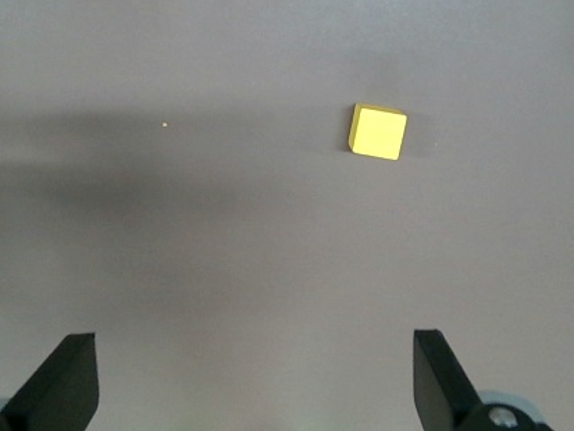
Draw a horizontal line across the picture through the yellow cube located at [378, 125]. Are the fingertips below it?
yes

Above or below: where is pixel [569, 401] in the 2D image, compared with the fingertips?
below

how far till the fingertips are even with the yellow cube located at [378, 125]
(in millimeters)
408 millimeters

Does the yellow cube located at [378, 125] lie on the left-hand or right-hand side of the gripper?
right

